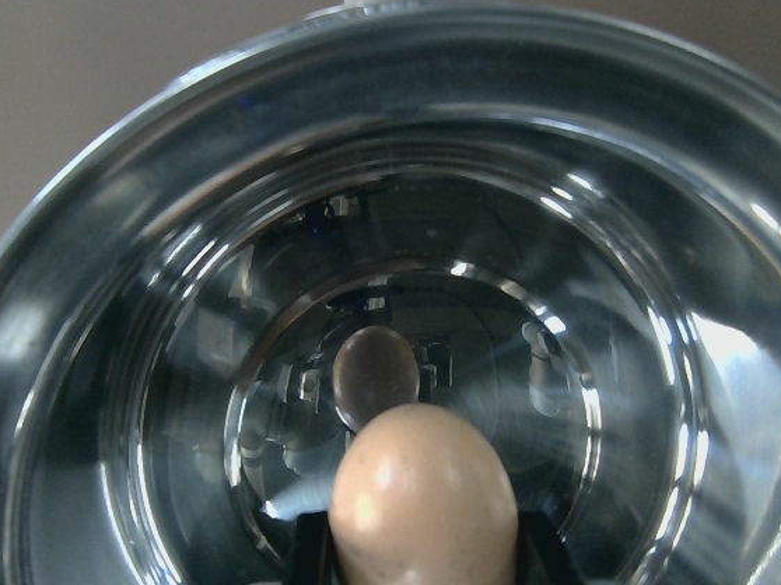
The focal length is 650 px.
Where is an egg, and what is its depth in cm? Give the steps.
Position in the image: (421, 512)
Opposite edges: (331, 527), (517, 527)
Span in pixels = 517 - 331 = 186 px
Real span ≈ 4.1 cm
Depth = focal length * real span / span in pixels = 650 * 4.1 / 186 = 14.3 cm
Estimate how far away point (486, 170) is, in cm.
20.8
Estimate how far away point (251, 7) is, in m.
0.247
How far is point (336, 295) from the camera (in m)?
0.238
